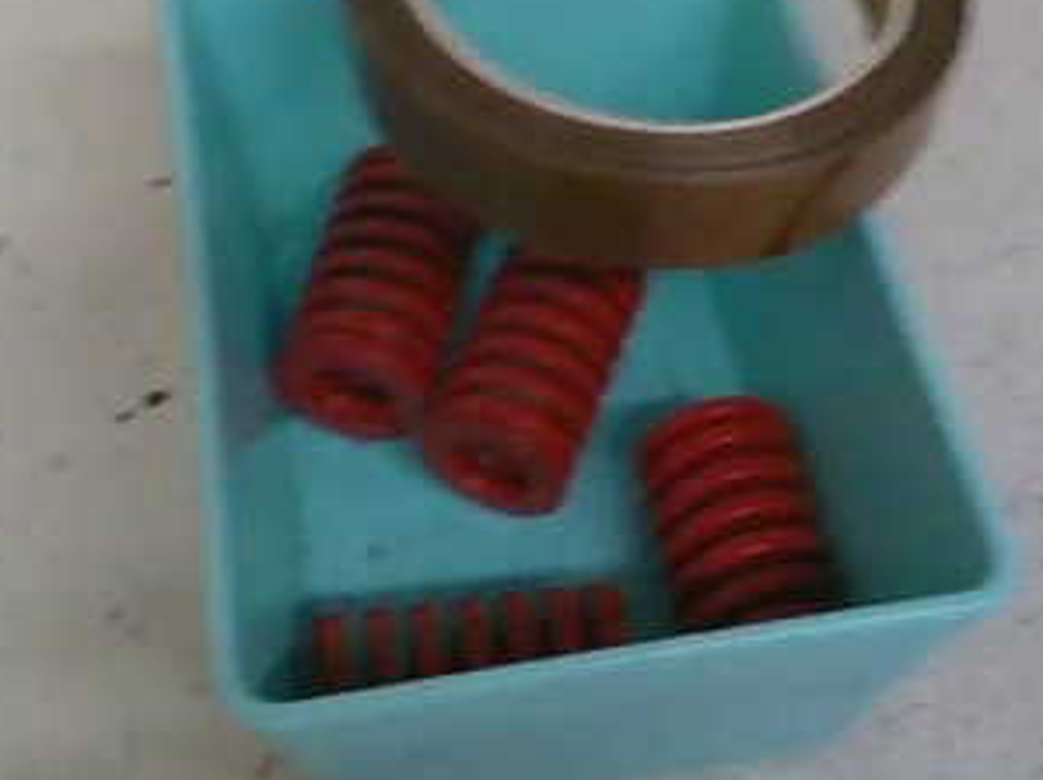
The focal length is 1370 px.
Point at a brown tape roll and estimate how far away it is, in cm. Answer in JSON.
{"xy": [603, 187], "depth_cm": 19.2}
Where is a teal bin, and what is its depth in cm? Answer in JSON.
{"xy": [659, 19], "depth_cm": 25.9}
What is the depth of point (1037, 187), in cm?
32.3
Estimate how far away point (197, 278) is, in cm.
19.7
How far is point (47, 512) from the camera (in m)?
0.255
